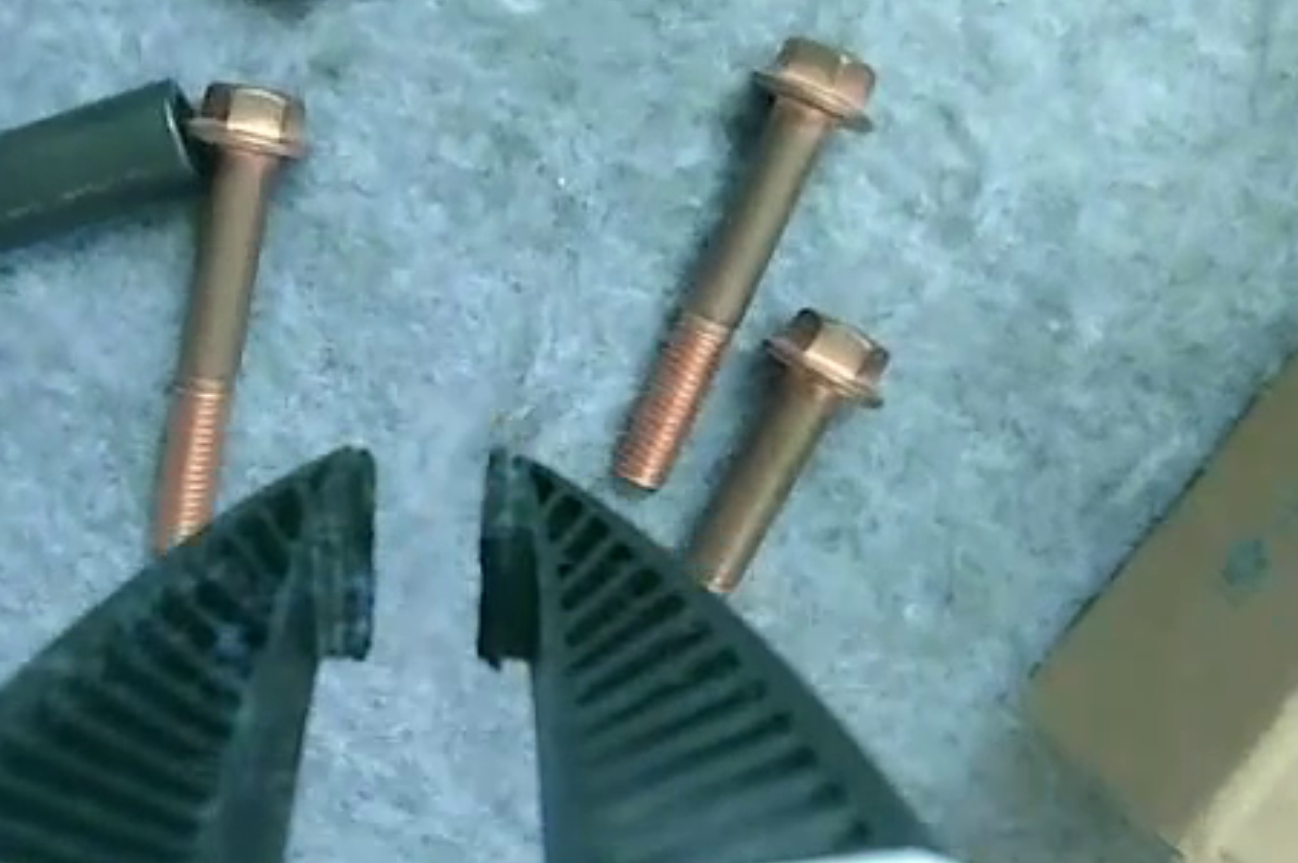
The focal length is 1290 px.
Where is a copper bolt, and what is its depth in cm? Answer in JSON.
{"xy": [818, 81], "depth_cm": 19.5}
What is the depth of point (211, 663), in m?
0.098
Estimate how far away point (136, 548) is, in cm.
21.2
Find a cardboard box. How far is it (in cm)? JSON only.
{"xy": [1201, 686], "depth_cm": 17.7}
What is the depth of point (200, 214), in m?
0.209
